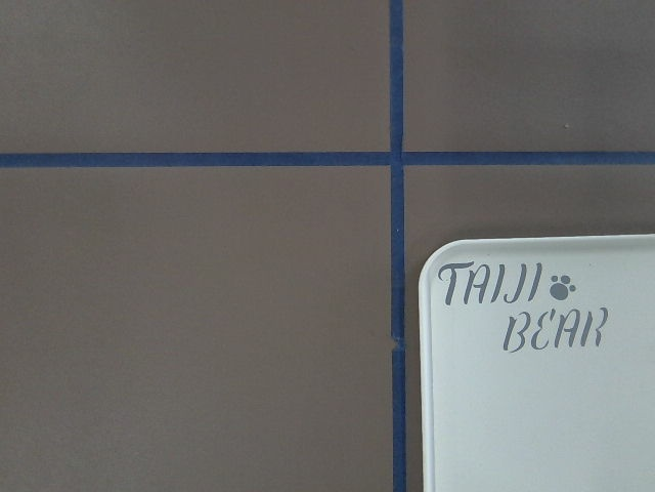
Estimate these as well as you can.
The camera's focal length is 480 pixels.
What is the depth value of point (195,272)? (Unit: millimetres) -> About 342 mm
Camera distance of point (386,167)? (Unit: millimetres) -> About 347 mm
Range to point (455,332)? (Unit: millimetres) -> About 351 mm
